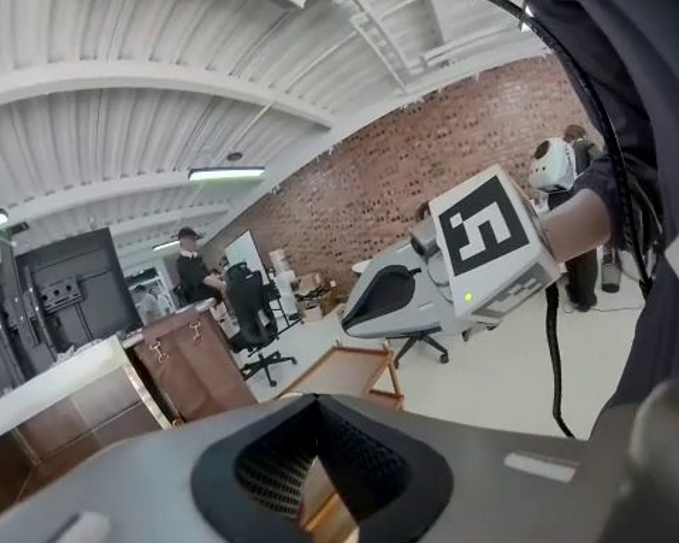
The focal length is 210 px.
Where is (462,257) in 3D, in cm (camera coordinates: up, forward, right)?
(1.0, 12.7, 7.8)

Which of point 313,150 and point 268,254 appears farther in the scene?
point 268,254

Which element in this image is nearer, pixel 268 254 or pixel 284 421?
pixel 284 421

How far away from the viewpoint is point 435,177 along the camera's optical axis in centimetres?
279.0

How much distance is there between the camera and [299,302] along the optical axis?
4.004m

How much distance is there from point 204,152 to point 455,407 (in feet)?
13.221

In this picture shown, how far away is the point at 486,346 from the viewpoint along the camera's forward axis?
4.864ft

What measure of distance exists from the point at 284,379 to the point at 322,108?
375.7 centimetres

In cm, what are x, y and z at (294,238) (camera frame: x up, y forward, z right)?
(67.6, 428.2, -91.4)

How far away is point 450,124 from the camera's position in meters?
2.479

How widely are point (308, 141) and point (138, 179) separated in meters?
2.779

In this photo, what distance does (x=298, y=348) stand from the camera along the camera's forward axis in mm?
2747

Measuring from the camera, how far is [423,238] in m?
0.162

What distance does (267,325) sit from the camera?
2089 millimetres

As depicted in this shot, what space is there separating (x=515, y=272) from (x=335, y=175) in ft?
12.347

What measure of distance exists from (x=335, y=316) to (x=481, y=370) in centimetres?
243.3

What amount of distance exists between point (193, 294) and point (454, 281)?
2.466 meters

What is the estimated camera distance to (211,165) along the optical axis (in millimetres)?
3059

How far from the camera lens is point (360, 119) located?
9.854 feet

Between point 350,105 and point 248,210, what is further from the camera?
point 248,210

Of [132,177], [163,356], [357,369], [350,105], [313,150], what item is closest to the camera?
[163,356]

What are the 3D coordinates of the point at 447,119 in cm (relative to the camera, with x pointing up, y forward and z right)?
(204.9, 247.8, 146.9)

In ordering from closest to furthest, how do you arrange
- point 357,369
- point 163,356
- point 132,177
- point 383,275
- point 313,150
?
point 383,275, point 163,356, point 357,369, point 132,177, point 313,150
